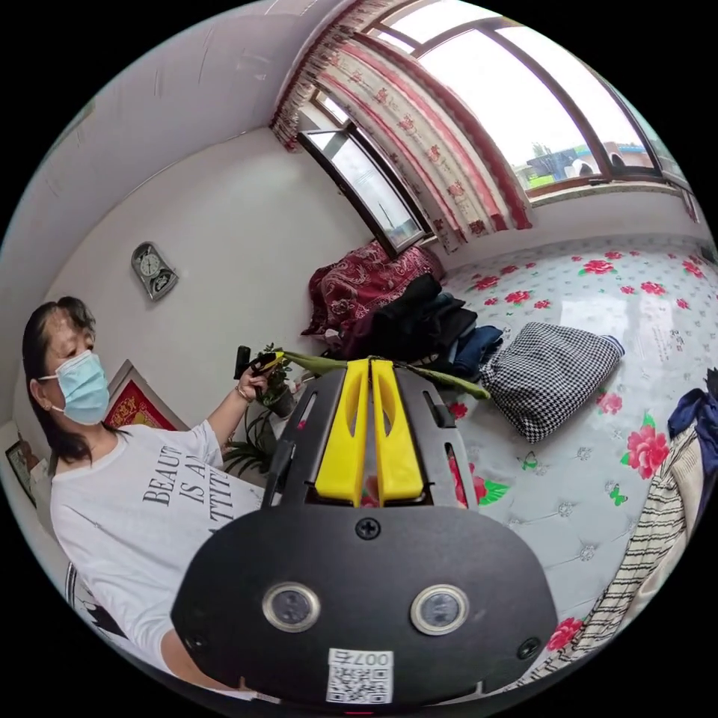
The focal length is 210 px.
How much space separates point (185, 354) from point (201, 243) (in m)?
1.18

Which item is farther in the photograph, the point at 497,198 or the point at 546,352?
the point at 497,198

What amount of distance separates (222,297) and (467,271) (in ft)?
8.39

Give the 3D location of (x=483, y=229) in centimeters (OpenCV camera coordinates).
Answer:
(119.8, -133.2, 156.7)

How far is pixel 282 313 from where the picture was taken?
6.994 feet

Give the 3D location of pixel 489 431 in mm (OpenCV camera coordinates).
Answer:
(484, 238, 678)

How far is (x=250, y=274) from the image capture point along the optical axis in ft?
6.31

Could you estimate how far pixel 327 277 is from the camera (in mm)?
1944

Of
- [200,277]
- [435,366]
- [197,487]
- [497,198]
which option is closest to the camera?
[197,487]

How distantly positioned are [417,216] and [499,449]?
97.82 inches

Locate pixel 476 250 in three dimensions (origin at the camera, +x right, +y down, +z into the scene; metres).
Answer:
(1.217, -1.214, 1.792)

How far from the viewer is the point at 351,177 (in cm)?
192.9

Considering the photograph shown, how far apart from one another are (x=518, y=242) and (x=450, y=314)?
1591mm

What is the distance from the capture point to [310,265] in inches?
87.29

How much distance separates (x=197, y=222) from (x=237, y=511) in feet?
8.76

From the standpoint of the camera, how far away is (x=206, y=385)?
1.81m

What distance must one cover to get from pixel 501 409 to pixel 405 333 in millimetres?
499

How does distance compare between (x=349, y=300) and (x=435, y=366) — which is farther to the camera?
(x=349, y=300)

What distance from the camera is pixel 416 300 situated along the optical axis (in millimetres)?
810

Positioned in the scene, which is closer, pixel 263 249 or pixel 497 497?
pixel 497 497

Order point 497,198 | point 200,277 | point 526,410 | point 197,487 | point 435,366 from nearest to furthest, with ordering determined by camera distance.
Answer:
point 197,487 → point 526,410 → point 435,366 → point 497,198 → point 200,277

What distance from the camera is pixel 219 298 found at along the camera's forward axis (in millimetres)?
1800

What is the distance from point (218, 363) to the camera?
1.86m
